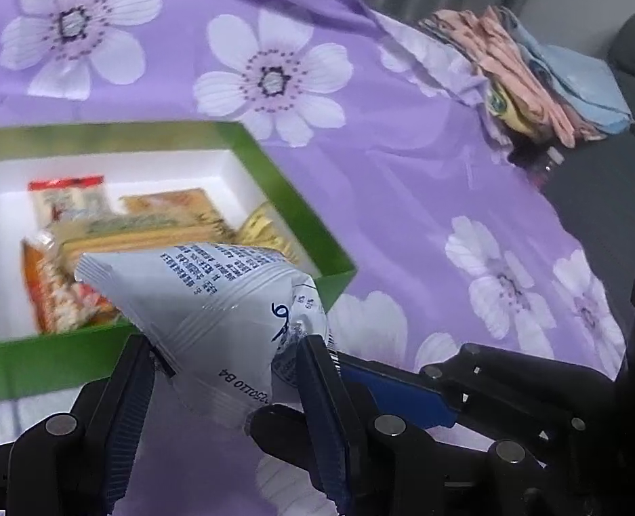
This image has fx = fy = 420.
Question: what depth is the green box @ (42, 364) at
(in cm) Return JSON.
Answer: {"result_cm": 18.1}

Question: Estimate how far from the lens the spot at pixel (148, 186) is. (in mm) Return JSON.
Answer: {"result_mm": 370}

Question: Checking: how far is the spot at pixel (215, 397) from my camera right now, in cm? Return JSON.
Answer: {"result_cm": 10.5}

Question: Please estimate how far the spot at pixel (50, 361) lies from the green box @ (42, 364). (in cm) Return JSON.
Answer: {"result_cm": 0.5}

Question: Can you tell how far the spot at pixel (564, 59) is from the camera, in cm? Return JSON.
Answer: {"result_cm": 83.9}

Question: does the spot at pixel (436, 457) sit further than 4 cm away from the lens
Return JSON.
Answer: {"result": true}

